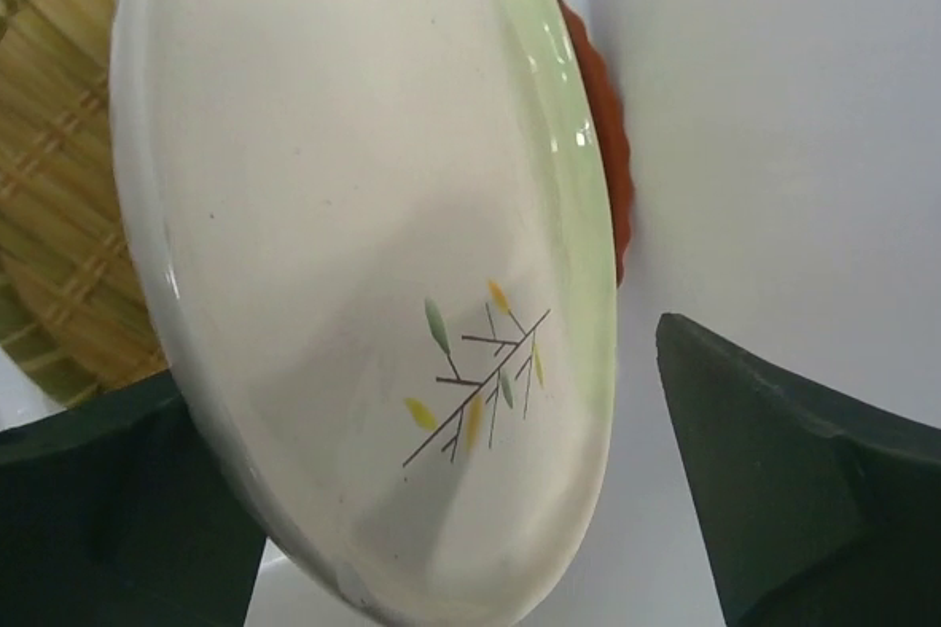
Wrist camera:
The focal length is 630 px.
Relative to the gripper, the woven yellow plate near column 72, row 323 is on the left.
